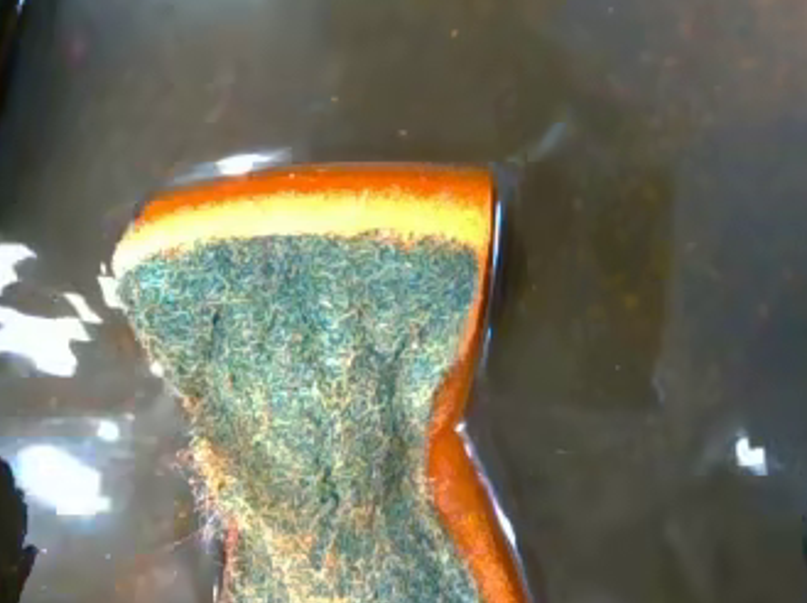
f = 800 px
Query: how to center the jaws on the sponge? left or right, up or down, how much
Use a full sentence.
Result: To aim the arm at the sponge, jog it 0.014 m to the left and 0.018 m up.
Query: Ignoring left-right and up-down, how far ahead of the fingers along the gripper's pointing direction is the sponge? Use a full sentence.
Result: Counting only the direction the gripper points, the sponge is ahead of the jaw tips by 0.021 m.
